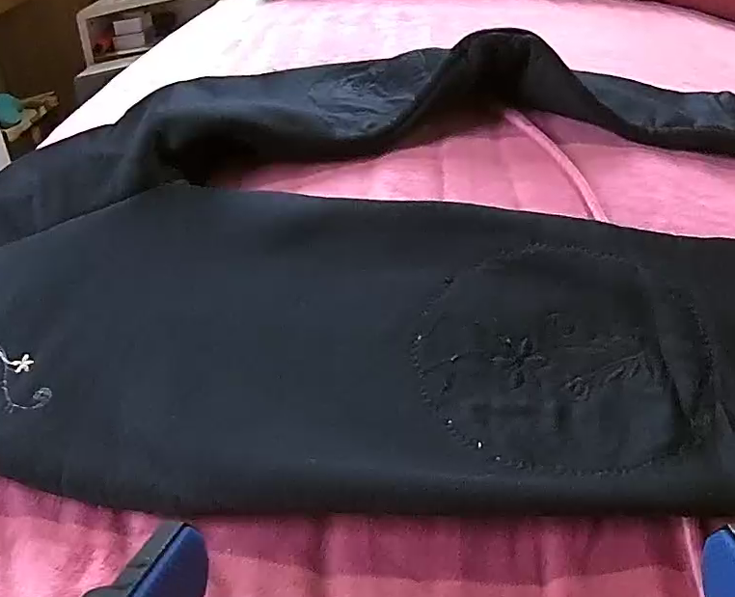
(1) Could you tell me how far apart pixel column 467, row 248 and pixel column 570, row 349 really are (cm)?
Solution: I'd say 8.6 centimeters.
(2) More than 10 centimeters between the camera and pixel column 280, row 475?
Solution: yes
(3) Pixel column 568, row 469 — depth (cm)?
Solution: 22.4 centimeters from the camera.
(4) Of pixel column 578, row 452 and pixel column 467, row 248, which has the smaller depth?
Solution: Pixel column 578, row 452 is nearer the lens.
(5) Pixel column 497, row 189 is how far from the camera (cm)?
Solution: The camera is 39.8 centimeters from pixel column 497, row 189.
